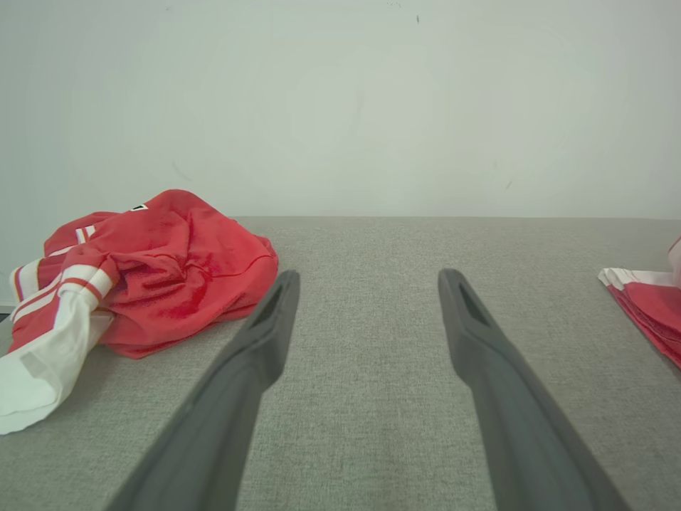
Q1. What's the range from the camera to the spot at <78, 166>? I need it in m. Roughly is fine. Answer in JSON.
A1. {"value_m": 0.64}

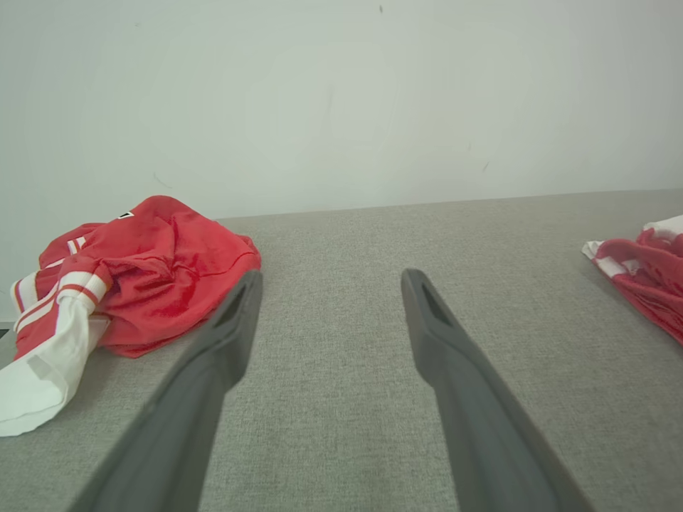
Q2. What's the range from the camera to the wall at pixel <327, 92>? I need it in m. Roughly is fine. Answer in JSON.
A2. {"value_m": 0.56}

